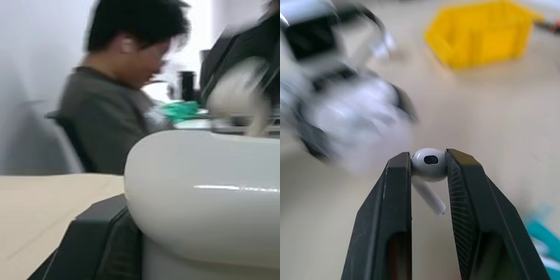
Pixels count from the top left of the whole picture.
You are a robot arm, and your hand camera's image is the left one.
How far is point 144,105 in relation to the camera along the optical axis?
111.8cm

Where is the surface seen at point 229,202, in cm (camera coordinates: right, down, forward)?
(1.4, 1.0, 7.1)

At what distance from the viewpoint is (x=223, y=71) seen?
0.203 metres

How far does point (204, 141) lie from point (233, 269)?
0.075ft

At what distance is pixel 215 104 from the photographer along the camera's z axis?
0.199 m

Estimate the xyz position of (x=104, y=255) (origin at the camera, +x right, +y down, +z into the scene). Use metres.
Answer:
(-0.005, 0.018, 0.072)

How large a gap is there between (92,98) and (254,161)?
0.956 m

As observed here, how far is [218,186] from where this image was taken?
0.072 m

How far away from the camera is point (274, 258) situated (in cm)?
7.2

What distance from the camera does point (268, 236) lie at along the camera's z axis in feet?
0.231

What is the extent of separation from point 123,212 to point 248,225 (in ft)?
0.079

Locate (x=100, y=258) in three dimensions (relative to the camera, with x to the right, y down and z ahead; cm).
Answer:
(-0.6, 1.8, 7.2)

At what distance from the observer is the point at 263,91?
19.0cm

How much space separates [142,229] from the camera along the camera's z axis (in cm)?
8.2

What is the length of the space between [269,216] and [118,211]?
28 mm

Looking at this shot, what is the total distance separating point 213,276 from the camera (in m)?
0.080
